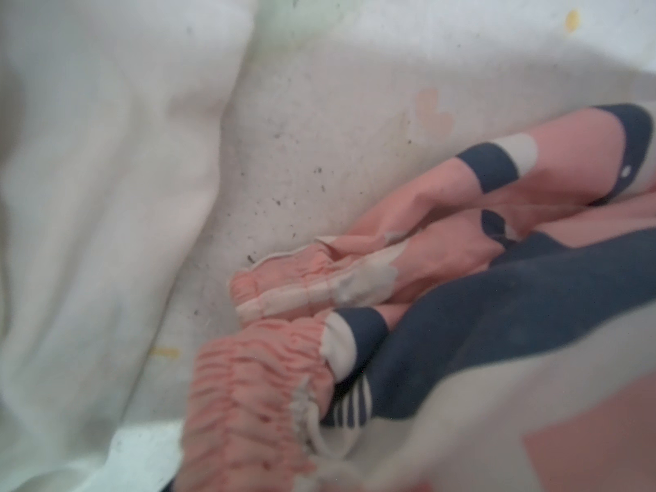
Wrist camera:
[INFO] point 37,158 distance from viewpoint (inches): 3
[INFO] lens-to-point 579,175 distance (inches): 3
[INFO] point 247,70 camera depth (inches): 3
